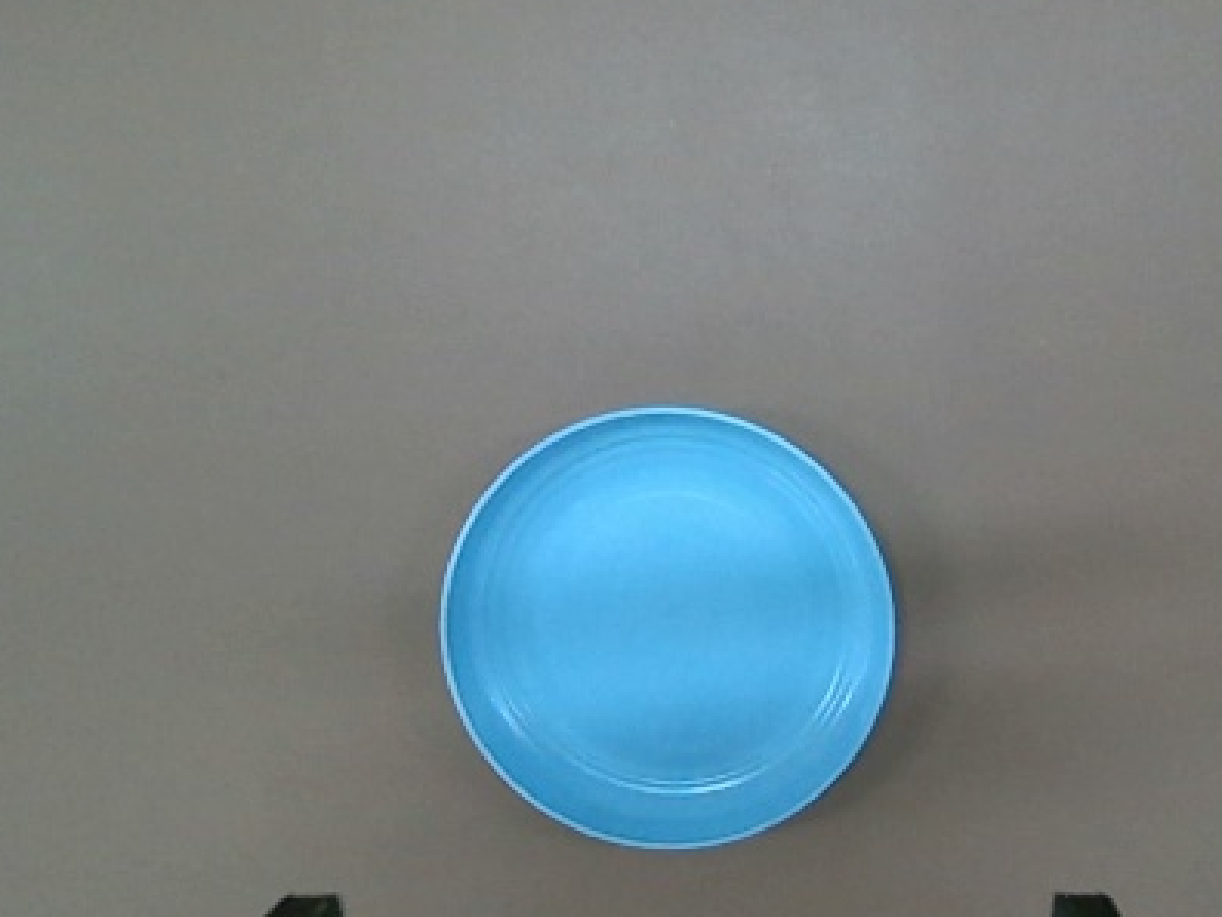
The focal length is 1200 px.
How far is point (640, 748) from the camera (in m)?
0.546
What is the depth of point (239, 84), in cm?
51.9
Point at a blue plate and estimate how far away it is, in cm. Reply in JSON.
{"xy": [668, 594], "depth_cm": 53.8}
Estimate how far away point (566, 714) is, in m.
0.544
